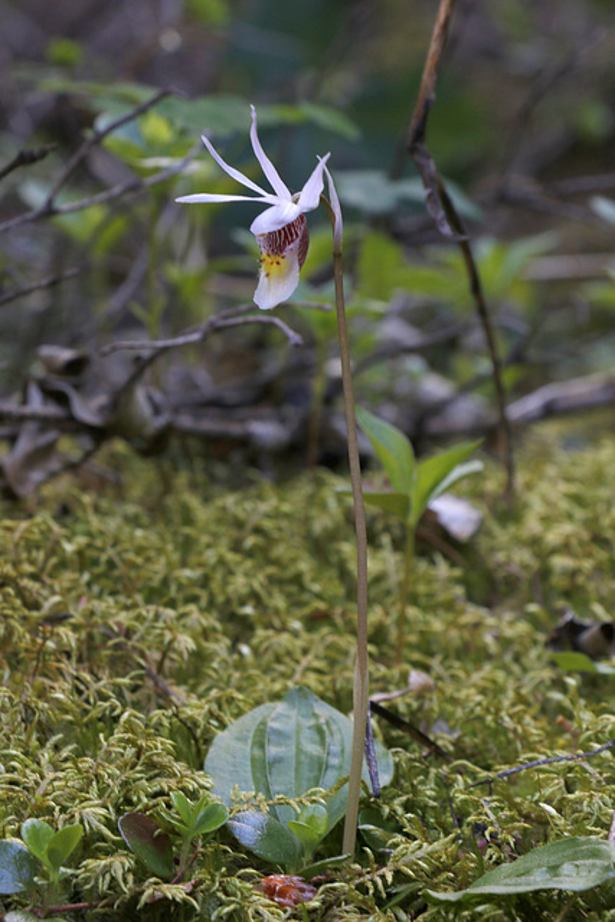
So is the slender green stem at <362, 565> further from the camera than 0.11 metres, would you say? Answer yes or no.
Yes
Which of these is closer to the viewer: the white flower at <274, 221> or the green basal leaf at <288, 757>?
The nearer one is the white flower.
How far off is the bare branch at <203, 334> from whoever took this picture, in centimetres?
The bare branch at <203, 334> sits about 27.5 centimetres away.
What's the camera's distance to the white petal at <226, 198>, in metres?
Somewhere near 0.180 metres.
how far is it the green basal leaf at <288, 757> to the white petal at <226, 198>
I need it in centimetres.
10.7 centimetres or so.
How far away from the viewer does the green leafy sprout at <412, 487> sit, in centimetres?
The green leafy sprout at <412, 487> sits about 25.4 centimetres away.
